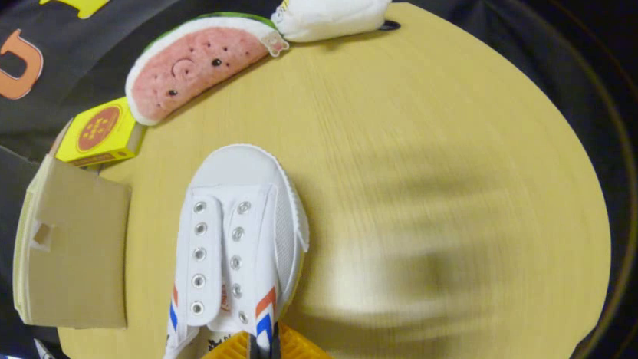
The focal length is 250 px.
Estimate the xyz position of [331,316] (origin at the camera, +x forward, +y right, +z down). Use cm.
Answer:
(15.2, 1.4, 11.1)

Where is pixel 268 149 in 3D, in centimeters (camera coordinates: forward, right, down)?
(24.4, -5.0, -3.5)

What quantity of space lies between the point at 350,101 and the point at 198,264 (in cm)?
21.9

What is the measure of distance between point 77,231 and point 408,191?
377 millimetres

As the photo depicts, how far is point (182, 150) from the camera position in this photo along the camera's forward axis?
0.995ft

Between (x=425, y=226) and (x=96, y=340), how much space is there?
0.533 m

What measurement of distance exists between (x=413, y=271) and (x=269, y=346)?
0.359 ft

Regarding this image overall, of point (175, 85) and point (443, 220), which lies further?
point (175, 85)

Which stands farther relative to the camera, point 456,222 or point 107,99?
point 107,99

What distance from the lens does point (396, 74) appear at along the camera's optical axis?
0.817ft

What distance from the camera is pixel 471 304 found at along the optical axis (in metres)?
0.127

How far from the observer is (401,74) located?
24.6 cm

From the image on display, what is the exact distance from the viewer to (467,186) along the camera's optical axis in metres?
0.167

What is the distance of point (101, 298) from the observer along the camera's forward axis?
7.26 inches

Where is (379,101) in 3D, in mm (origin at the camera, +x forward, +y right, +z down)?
(233, 64, -91)

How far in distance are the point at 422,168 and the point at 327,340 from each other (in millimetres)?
167

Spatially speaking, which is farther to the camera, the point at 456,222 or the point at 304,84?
the point at 304,84

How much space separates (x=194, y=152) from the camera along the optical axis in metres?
0.290

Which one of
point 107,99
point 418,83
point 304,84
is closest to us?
point 418,83

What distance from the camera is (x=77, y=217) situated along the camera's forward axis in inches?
7.95

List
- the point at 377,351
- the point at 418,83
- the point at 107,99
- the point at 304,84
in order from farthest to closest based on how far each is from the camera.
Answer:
the point at 107,99, the point at 304,84, the point at 418,83, the point at 377,351

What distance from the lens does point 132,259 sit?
0.242 metres

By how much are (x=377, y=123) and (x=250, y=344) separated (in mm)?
216
